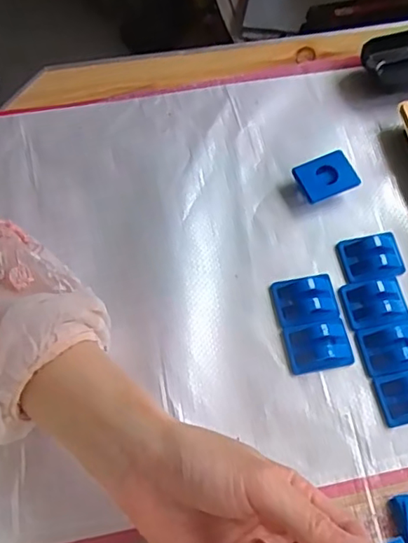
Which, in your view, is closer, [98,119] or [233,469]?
[233,469]

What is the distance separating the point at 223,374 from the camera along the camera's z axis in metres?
0.39

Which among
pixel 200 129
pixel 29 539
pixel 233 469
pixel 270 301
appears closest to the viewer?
pixel 233 469

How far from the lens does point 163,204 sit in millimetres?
435

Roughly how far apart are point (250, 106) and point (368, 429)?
27.4cm

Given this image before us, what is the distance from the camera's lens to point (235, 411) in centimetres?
37.7

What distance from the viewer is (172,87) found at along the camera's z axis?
0.49 meters

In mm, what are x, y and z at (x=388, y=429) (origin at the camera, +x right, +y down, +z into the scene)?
(124, 106, 378)

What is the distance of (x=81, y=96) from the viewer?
1.578 ft

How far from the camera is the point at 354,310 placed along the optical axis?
0.41 m

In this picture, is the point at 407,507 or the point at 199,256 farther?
the point at 199,256

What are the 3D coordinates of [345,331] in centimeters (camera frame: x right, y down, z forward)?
(10.2, 4.3, 40.4)

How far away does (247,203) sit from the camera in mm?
441

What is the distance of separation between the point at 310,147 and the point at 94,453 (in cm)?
28.9

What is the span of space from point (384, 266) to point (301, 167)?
0.10 metres

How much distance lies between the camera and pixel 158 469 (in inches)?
11.39

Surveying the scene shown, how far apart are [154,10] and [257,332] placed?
1.41 m

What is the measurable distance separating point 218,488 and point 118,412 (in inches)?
2.73

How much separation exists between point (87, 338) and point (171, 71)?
0.26 metres

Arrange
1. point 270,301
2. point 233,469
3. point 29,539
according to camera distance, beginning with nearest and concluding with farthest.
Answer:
point 233,469 → point 29,539 → point 270,301

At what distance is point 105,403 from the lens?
31.4 cm

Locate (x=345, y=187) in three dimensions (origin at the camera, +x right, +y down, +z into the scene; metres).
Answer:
(0.109, -0.065, 0.430)
